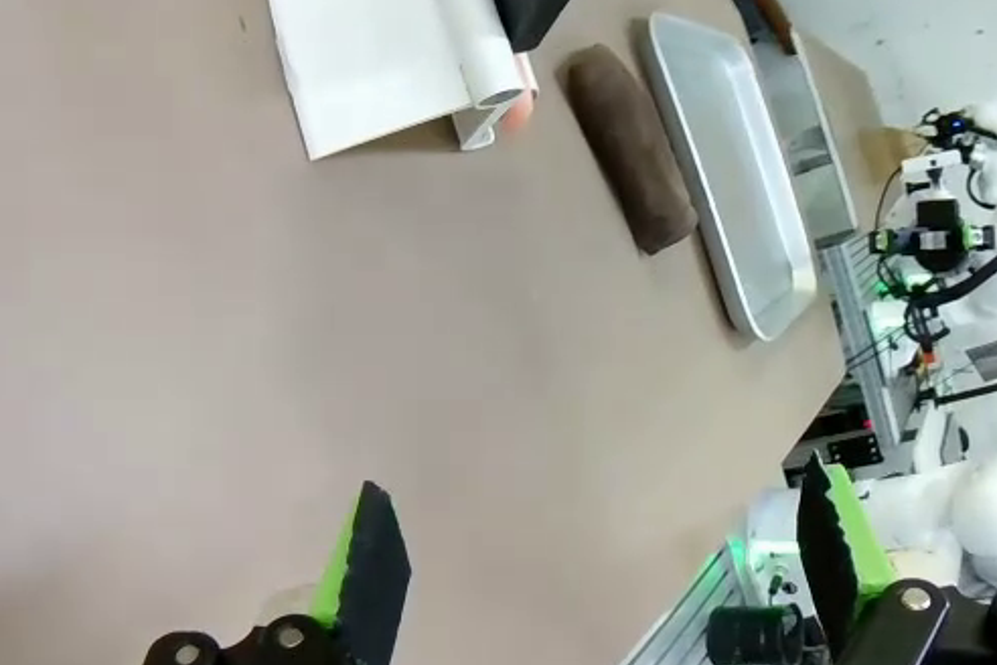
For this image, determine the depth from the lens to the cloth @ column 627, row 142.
58.4cm
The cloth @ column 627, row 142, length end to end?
18.3cm
